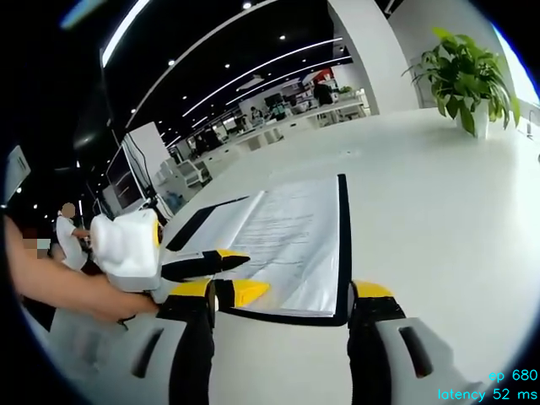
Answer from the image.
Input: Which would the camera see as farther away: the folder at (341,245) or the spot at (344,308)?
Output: folder at (341,245)
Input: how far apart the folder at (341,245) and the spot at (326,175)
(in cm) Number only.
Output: 23.2
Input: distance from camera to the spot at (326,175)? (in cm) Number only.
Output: 41.0
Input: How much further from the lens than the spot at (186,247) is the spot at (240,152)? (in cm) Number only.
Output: 233.4
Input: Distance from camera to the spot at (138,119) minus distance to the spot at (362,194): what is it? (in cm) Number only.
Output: 275.5
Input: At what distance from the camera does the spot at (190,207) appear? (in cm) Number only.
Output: 68.0
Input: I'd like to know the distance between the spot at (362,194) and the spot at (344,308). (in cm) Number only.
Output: 20.6
